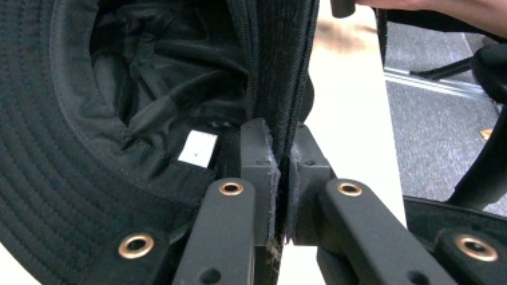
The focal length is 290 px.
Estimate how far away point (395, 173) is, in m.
0.223
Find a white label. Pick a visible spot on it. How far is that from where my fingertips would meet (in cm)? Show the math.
Where the fingertips would meet: pixel (271, 143), depth ≈ 11.4 cm
White label: pixel (198, 147), depth ≈ 21.4 cm
Forward = object depth - fingertip depth = 21.4 - 11.4 = 10.0 cm
Right of the fingertips ≈ -4.5 cm
Down from the fingertips ≈ 1.0 cm
Distance = sqrt(forward^2 + right^2 + down^2) = sqrt(10.0^2 + (-4.5)^2 + 1.0^2) = 11.0 cm
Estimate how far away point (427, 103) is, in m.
1.241
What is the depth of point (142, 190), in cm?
18.8
